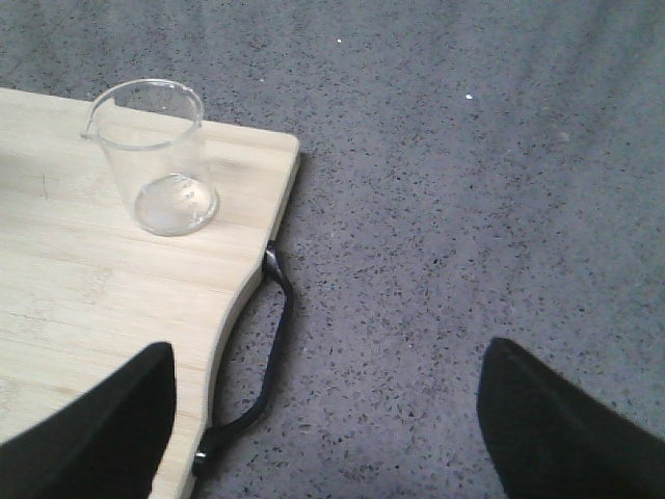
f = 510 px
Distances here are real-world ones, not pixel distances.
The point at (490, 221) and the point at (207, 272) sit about 16.5 cm from each other.
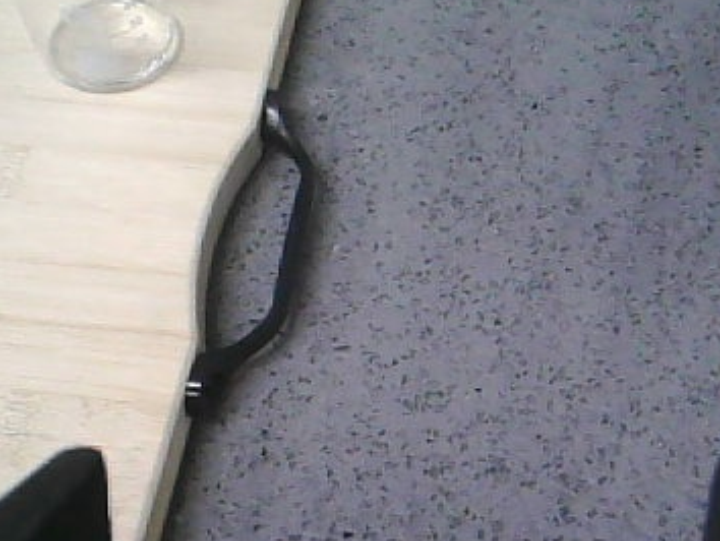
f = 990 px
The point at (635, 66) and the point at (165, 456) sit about 21.1 cm from each other.
